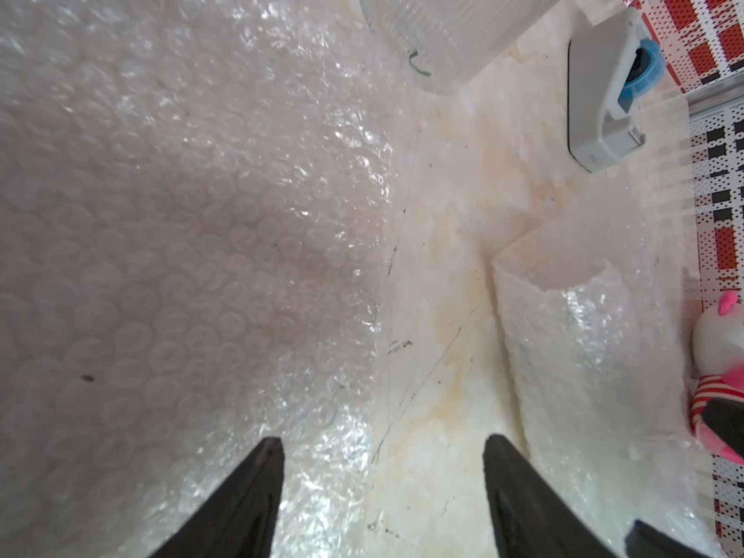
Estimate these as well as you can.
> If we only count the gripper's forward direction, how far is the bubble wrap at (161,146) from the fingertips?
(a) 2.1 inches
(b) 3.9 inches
(a) 2.1 inches
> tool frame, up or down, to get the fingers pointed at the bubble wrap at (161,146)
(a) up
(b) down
(a) up
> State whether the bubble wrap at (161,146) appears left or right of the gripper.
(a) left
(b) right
(a) left
